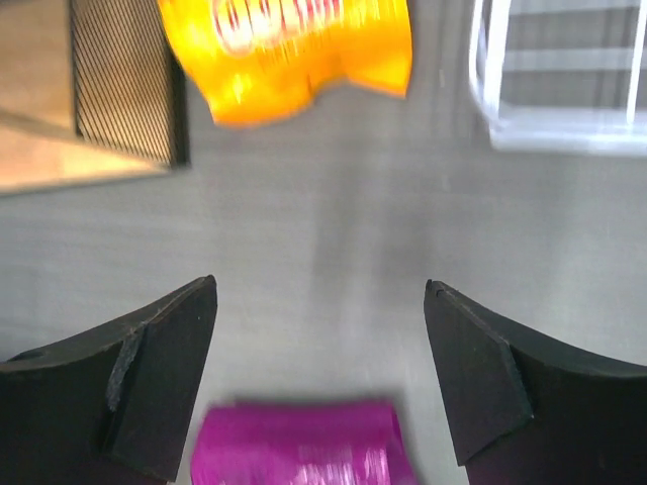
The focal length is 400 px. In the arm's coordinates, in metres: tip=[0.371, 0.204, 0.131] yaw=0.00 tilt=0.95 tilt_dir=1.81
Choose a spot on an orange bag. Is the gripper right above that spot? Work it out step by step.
Orange bag: at (293, 51)
Spot straight below the gripper: (373, 276)
Offset right in the image ≈ -0.033 m
Offset up in the image ≈ 0.124 m
Image right, in the arm's axes = (cos(yaw), sin(yaw)) = (cos(0.00), sin(0.00)) = (1.000, 0.000)
Image up, in the arm's axes = (-sin(yaw), cos(yaw)) = (0.000, 1.000)
Move = offset right * image right + offset up * image up = -0.033 * (1.000, 0.000) + 0.124 * (0.000, 1.000) = (-0.033, 0.124) m
Goal = tip + move = (0.371, 0.204) + (-0.033, 0.124) = (0.338, 0.328) m
Distance to move = sqrt((-0.033)^2 + 0.124^2) = 0.128 m
Lined up (within 0.02 m)? 0.128 >= 0.02, so no
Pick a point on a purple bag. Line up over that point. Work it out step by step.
Purple bag: at (298, 446)
Spot straight below the gripper: (373, 276)
Offset right in the image ≈ -0.036 m
Offset up in the image ≈ -0.096 m
Image right, in the arm's axes = (cos(yaw), sin(yaw)) = (cos(0.00), sin(0.00)) = (1.000, 0.000)
Image up, in the arm's axes = (-sin(yaw), cos(yaw)) = (0.000, 1.000)
Move = offset right * image right + offset up * image up = -0.036 * (1.000, 0.000) + (-0.096) * (0.000, 1.000) = (-0.036, -0.096) m
Goal = tip + move = (0.371, 0.204) + (-0.036, -0.096) = (0.335, 0.108) m
Distance to move = sqrt((-0.036)^2 + (-0.096)^2) = 0.103 m
Lined up before moving (within 0.02 m)? 0.103 >= 0.02, so no
